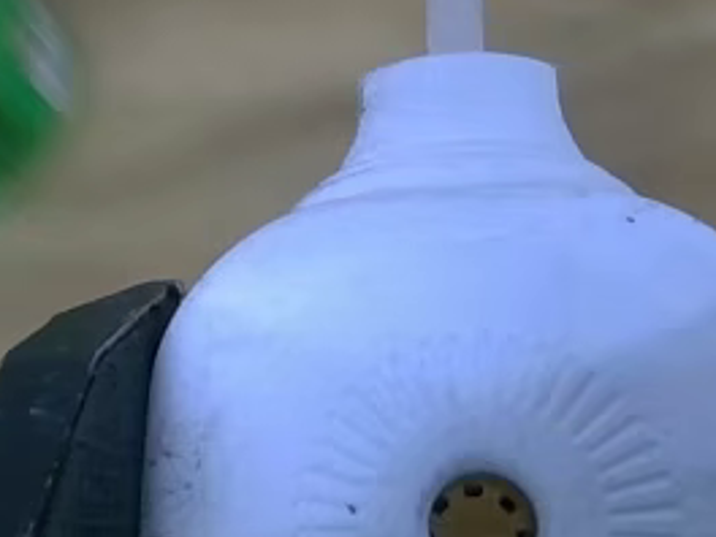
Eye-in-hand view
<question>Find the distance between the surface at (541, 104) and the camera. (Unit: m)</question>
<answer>0.107</answer>
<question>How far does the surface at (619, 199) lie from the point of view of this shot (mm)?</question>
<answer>92</answer>
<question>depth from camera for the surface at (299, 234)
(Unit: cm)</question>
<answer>9.3</answer>
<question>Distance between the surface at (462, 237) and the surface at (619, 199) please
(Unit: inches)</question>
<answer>0.7</answer>
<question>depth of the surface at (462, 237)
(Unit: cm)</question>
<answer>8.5</answer>
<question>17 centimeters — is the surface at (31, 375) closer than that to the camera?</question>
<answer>Yep.</answer>
